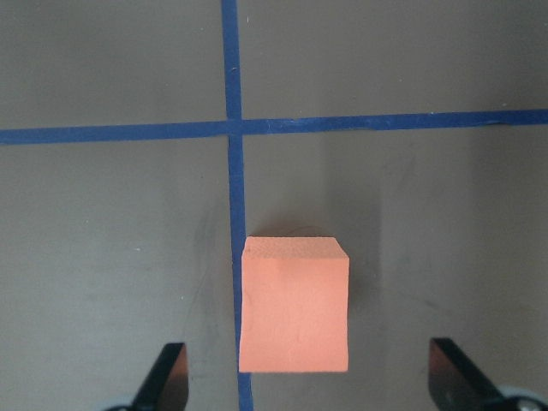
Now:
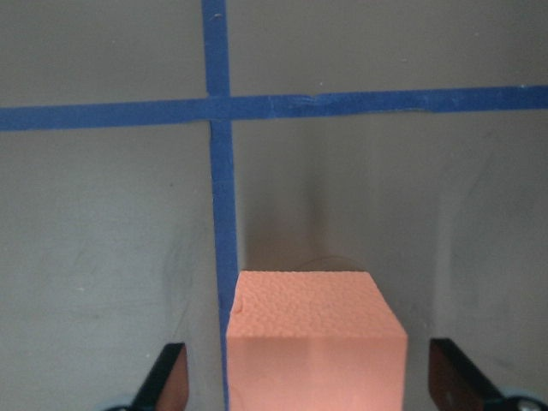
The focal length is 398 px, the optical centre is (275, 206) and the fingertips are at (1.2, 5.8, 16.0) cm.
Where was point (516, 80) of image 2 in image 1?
[427, 109]
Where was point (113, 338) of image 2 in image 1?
[159, 284]
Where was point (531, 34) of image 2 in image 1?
[436, 80]
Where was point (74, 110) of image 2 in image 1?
[138, 128]
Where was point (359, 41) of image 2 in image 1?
[325, 84]
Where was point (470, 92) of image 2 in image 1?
[398, 116]
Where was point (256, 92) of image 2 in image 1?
[258, 116]
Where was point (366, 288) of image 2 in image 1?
[331, 243]
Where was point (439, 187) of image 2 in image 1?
[380, 180]
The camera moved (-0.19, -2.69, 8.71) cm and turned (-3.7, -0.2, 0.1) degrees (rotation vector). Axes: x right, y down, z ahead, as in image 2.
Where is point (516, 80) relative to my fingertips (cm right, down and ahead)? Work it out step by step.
Match in image 1: (427, 109)
Lens distortion: small
Corrected for the turn = (427, 109) rotated by (3.7, 0.2, -0.1) degrees = (431, 81)
Disparity in x = 431 - 516 = -85 px
Pixels from centre = 431 - 275 = 156 px
Depth = (focal length · move right - pixels from centre · move ahead) / disparity = (398 · (-0.19) - 156 · 8.71) / (-85) = (-75.62 - 1358.76) / (-85) = -1434.38 / (-85) = 16.9 cm
Right of the camera = (x - centre x) · depth / focal length = (516 - 275) · 16.9 / 398 = 10.2 cm
Down from the camera = (y - centre y) · depth / focal length = (80 - 206) · 16.9 / 398 = -5.4 cm
From the fingertips = (right, down, depth) - fingertips = (10.2, -5.4, 16.9) - (1.2, 5.8, 16.0) = (9.0, -11.2, 0.9) cm
Between the fingers? no
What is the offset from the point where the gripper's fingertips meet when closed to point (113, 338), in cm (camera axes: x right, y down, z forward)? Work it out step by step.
Match in image 1: (159, 284)
Lens distortion: small
Corrected for the turn = (159, 284) rotated by (3.7, 0.2, -0.1) degrees = (162, 258)
Disparity in y = 258 - 338 = -80 px
Pixels from centre = 258 - 206 = 52 px
Depth = (focal length · move down - pixels from centre · move ahead) / disparity = (398 · (-2.69) - 52 · 8.71) / (-80) = (-1070.62 - 452.92) / (-80) = -1523.54 / (-80) = 19.0 cm
Right of the camera = (x - centre x) · depth / focal length = (113 - 275) · 19.0 / 398 = -7.7 cm
Down from the camera = (y - centre y) · depth / focal length = (338 - 206) · 19.0 / 398 = 6.3 cm
From the fingertips = (right, down, depth) - fingertips = (-7.7, 6.3, 19.0) - (1.2, 5.8, 16.0) = (-8.9, 0.5, 3.0) cm
Between the fingers? no
